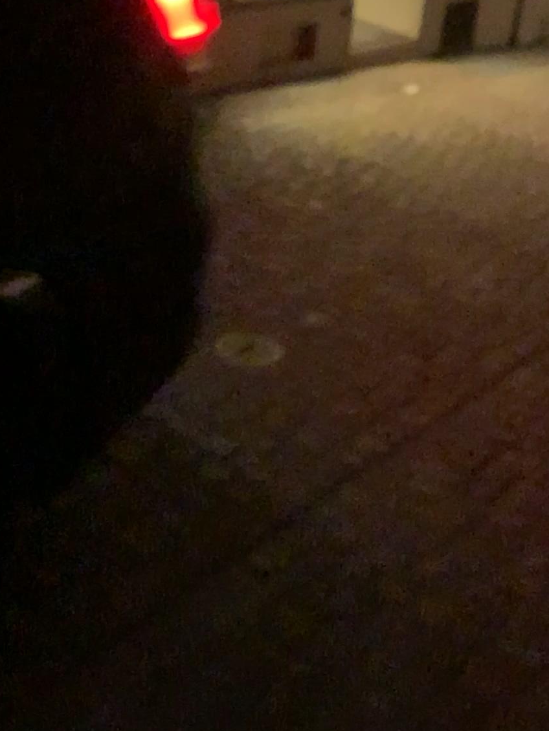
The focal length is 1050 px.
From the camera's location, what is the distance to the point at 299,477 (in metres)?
2.50

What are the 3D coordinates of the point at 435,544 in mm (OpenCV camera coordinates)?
(354, 395, 2307)

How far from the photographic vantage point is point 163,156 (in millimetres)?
1583

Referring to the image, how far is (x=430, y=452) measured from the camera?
2698 mm

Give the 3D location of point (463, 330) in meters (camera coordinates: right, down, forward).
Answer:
(0.63, -0.11, 3.46)

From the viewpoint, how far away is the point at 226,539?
224 cm

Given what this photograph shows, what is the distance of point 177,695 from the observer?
1806 millimetres

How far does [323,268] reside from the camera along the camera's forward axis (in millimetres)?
3747

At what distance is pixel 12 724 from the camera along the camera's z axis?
5.57 feet

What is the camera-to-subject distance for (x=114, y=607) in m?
1.97

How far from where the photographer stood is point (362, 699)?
5.96 ft

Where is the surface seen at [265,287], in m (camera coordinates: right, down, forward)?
(-0.03, -0.26, 3.48)

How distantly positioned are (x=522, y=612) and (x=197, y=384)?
111 cm

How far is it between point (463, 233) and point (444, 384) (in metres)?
1.44
